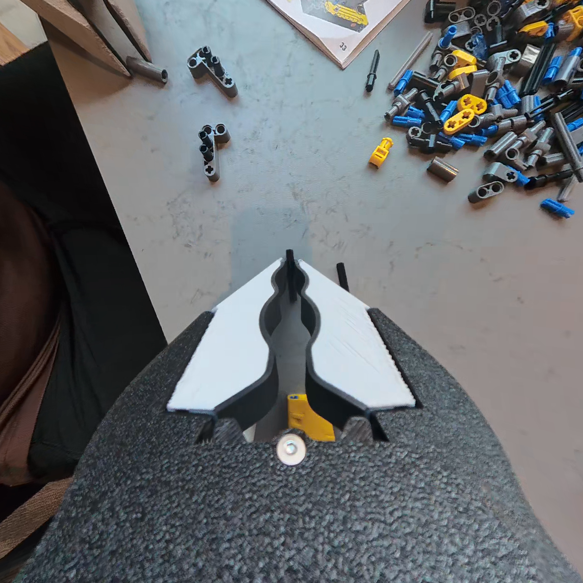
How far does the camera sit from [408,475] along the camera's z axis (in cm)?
4.8

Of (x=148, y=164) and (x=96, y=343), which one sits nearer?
(x=148, y=164)

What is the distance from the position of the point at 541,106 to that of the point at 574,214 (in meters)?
0.065

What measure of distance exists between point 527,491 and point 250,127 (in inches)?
10.65

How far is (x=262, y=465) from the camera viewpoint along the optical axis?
49mm

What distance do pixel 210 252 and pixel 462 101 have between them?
0.170 meters

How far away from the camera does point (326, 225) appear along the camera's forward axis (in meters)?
0.154

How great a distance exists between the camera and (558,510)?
0.144m

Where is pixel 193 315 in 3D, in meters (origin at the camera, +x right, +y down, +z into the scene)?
(-0.061, 0.015, 0.157)

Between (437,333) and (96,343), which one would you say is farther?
(96,343)

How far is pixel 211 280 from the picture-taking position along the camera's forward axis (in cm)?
15.7

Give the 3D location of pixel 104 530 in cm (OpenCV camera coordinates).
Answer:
(-3.0, 3.9, 4.2)

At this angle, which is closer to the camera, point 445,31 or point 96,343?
point 445,31

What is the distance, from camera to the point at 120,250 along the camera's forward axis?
0.292 meters

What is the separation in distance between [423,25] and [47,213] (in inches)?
15.01

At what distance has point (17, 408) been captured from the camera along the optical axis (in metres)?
0.239

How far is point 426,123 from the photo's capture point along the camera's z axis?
0.149 m

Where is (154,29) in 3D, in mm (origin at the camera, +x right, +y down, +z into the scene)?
(-88, -168, 160)

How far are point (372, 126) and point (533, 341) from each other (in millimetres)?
160

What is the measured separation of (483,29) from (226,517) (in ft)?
0.842

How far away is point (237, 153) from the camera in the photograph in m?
0.157

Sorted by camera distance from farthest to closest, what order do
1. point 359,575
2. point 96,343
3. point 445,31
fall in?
point 96,343, point 445,31, point 359,575

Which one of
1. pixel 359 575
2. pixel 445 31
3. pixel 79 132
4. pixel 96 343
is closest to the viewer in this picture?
pixel 359 575
